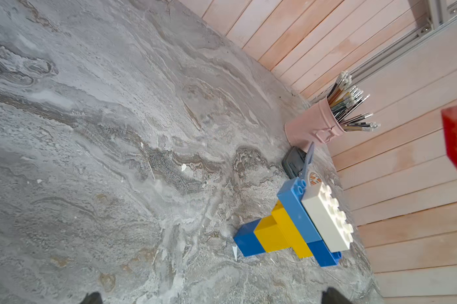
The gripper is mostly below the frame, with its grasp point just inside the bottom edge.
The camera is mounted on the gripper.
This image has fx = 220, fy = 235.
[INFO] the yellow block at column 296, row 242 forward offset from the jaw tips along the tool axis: 13.0 cm
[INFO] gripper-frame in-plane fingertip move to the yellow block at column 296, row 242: 9.6 cm to the right and 9.2 cm down
